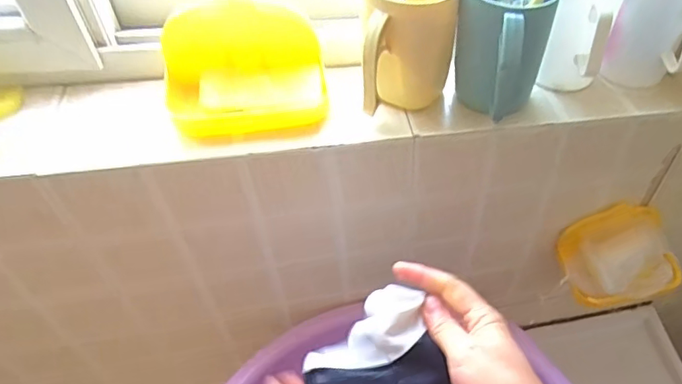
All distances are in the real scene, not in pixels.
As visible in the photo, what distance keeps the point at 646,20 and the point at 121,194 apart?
0.494 meters

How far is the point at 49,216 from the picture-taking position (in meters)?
0.464

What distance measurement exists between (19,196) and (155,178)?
0.318ft

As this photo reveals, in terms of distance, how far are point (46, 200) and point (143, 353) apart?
0.246 metres

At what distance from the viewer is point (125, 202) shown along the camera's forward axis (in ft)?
1.537

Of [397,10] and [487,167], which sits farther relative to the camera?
[487,167]

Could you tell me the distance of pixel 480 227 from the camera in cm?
54.8

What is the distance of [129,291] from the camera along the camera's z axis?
0.542 metres

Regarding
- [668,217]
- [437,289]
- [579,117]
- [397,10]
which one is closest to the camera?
[437,289]

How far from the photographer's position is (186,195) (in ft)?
1.558

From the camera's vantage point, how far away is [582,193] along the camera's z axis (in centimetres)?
53.7

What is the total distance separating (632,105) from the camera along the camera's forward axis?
18.69 inches

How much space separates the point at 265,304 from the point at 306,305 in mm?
45

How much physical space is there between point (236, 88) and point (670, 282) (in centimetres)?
51.7

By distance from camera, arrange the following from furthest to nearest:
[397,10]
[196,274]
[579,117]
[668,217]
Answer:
[668,217]
[196,274]
[579,117]
[397,10]

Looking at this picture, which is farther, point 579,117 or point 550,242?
point 550,242

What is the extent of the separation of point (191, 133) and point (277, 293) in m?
0.213

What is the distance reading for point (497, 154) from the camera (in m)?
0.480

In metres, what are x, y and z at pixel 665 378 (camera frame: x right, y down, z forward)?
(0.481, 0.277, 0.662)

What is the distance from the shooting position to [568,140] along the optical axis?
18.82 inches

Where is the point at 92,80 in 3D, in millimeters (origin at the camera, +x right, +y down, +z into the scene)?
(-219, -97, 526)

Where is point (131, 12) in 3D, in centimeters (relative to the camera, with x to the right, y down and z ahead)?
(-19.2, -16.7, 54.9)

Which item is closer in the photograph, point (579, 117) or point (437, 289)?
point (437, 289)
